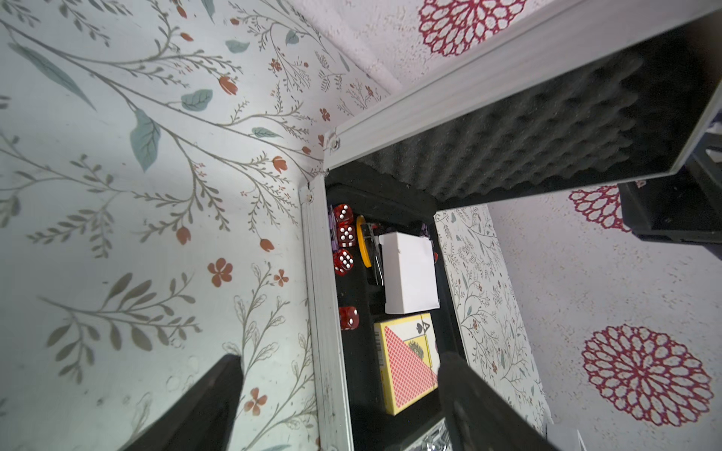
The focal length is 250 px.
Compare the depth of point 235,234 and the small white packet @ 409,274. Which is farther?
the small white packet @ 409,274
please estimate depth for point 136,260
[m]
0.136 m
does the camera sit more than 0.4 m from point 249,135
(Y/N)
N
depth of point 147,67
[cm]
16.6 cm
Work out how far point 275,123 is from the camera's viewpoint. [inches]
9.1 in
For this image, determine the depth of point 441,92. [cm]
14.7 cm
